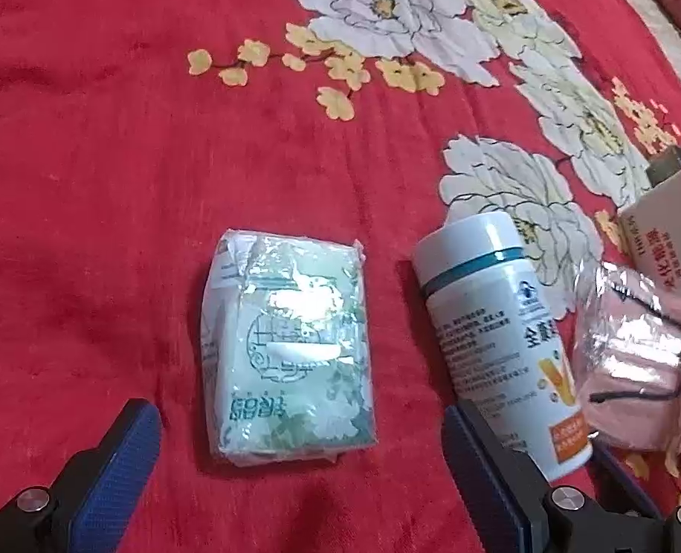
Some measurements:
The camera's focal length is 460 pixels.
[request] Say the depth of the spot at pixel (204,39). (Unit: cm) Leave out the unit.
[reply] 22.1
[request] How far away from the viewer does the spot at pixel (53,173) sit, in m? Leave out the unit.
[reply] 0.162
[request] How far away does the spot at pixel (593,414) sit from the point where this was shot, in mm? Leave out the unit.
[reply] 196
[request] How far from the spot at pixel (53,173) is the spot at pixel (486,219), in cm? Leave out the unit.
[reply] 17.9
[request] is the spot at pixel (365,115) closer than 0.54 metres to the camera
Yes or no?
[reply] yes
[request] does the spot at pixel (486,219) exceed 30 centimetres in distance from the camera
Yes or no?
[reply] no
